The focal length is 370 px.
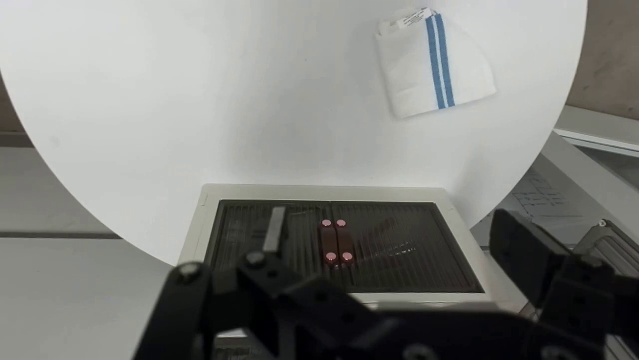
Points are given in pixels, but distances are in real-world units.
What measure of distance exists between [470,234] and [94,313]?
773 mm

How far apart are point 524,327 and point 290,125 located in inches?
21.83

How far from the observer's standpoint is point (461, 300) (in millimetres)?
493

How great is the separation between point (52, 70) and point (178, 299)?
619mm

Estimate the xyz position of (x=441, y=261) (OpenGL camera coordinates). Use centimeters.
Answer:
(18.3, -12.2, -55.3)

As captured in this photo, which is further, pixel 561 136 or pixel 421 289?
pixel 561 136

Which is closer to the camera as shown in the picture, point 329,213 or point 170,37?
point 170,37

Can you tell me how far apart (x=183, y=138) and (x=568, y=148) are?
100.5cm

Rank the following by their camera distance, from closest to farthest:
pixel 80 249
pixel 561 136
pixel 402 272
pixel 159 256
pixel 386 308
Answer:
pixel 386 308, pixel 402 272, pixel 159 256, pixel 80 249, pixel 561 136

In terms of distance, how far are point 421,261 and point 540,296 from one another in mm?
436

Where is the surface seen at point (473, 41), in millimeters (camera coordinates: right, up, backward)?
(231, 209, -552)

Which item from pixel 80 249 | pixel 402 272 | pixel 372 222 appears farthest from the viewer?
pixel 80 249

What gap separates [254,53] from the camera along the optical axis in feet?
1.815

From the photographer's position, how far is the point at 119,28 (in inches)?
20.70

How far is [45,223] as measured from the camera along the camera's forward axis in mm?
972

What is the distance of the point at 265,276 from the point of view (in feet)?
0.352

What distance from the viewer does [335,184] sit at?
690 mm

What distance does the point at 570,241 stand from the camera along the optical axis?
1.064 m

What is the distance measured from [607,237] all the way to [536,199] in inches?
38.12

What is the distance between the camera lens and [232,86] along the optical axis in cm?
57.8

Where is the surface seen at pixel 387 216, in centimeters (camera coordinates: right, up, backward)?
(11.7, -6.2, -63.3)

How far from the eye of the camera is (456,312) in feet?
0.310

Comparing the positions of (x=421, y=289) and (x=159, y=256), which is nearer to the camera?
(x=421, y=289)
